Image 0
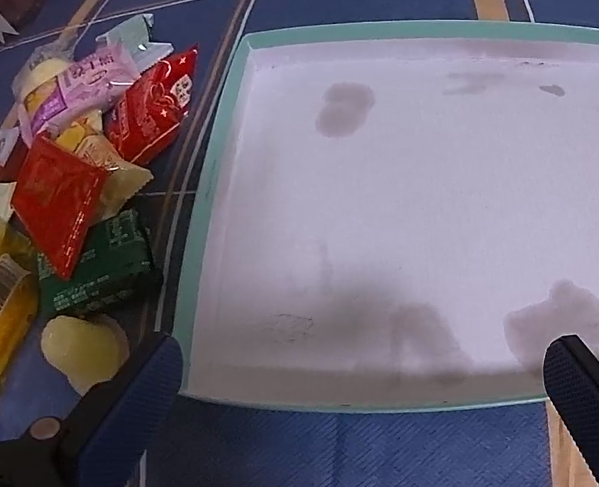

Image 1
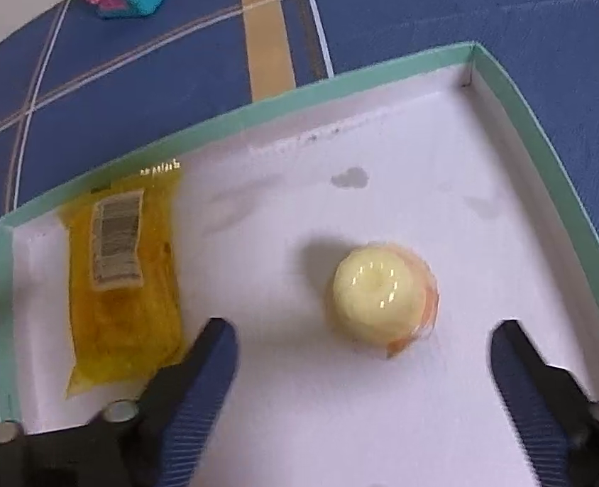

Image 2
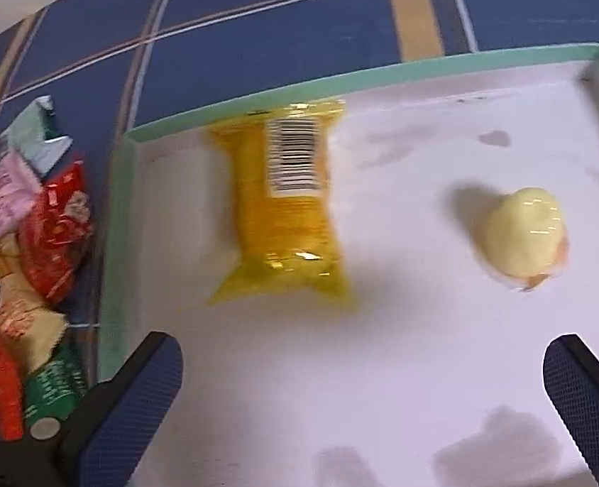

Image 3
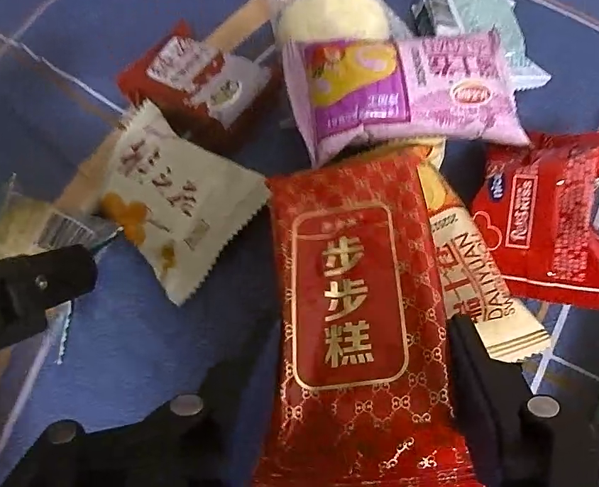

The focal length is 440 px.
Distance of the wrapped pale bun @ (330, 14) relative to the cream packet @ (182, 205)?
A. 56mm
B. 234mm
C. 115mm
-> C. 115mm
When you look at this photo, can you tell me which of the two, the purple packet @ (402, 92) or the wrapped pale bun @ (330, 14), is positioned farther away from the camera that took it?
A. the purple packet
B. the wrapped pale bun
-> B. the wrapped pale bun
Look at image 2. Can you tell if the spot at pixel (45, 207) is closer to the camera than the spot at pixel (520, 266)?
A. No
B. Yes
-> A. No
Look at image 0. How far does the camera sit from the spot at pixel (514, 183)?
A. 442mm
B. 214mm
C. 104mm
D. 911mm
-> B. 214mm
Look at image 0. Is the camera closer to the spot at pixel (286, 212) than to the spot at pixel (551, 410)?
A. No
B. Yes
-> A. No
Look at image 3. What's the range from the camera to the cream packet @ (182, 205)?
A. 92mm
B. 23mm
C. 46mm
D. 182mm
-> D. 182mm
